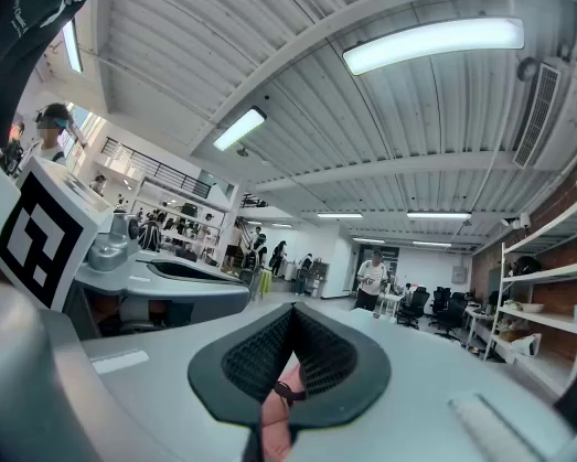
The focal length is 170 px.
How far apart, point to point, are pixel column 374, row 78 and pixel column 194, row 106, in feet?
8.0 ft
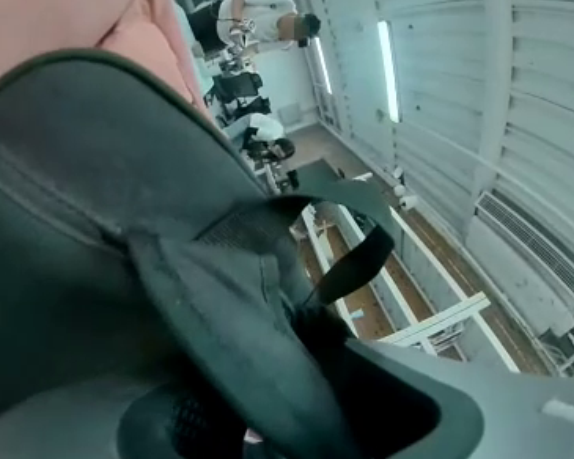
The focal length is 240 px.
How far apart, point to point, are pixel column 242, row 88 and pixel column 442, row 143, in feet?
11.0 ft
